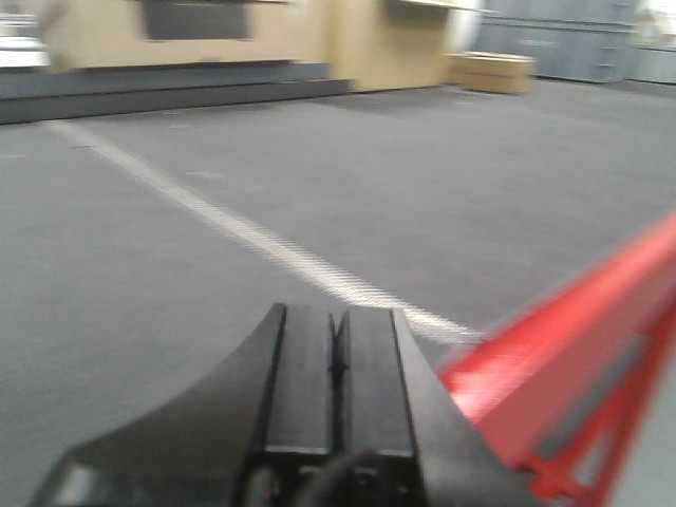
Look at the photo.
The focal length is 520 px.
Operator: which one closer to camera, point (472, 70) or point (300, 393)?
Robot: point (300, 393)
